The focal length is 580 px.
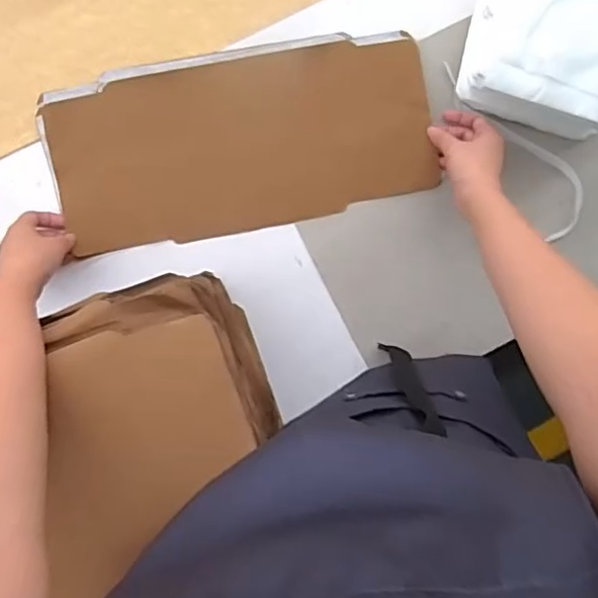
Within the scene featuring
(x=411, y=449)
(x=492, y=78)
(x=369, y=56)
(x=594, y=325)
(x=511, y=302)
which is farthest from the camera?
(x=369, y=56)

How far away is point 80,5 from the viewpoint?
1.914 feet

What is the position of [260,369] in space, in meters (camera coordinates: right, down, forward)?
(-0.043, 0.070, 0.678)

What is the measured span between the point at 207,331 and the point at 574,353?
276 mm

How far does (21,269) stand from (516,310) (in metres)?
0.421

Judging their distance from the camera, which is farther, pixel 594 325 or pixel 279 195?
pixel 279 195

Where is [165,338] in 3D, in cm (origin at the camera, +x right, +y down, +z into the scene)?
(-11.0, 2.7, 49.5)

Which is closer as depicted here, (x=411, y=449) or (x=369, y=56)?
(x=411, y=449)

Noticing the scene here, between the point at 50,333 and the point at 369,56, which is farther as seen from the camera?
the point at 369,56

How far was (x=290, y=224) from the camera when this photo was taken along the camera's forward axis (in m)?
0.668

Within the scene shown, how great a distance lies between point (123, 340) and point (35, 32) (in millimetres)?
365

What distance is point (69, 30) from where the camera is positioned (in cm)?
58.9

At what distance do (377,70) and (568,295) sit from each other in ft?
1.086

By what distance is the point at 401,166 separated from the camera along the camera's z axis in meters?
0.643

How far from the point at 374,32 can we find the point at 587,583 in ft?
1.817

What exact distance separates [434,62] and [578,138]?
7.50 inches

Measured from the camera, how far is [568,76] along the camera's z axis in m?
0.536

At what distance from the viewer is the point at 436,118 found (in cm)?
63.7

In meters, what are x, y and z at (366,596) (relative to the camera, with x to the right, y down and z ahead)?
(0.028, 0.116, 0.267)

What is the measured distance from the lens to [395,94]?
0.622m

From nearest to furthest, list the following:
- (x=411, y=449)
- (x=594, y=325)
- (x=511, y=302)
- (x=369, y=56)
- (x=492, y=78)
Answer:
(x=411, y=449) < (x=594, y=325) < (x=511, y=302) < (x=492, y=78) < (x=369, y=56)

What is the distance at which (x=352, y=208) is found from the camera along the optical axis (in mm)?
661

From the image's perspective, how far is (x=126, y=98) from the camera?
0.606 metres
